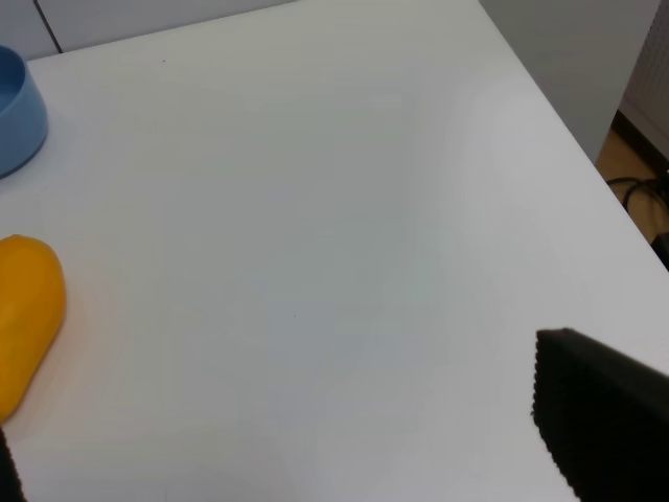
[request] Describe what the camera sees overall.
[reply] The view shows a mostly empty white tabletop. On the left are a rounded yellow-orange object and part of a blue container, both cut off by the edge of the picture. Dark gripper fingers show at the lower corners, and a bit of brown floor with a dark cable is visible at the upper right.
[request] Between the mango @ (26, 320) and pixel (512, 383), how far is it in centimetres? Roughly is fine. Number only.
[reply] 30
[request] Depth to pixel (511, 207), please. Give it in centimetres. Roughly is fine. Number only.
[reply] 49
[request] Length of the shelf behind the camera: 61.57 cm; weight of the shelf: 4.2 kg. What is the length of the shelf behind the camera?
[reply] The shelf behind the camera is 61.57 cm long.
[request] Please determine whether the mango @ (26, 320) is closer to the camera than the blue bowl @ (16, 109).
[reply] yes
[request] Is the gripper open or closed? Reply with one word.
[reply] Open
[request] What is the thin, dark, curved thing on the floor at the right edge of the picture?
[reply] A black cable
